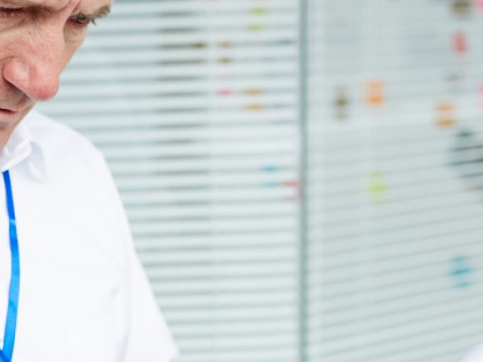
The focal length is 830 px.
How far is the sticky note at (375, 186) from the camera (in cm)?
224.6
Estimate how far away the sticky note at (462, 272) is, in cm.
240.0
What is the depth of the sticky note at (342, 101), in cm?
217.6
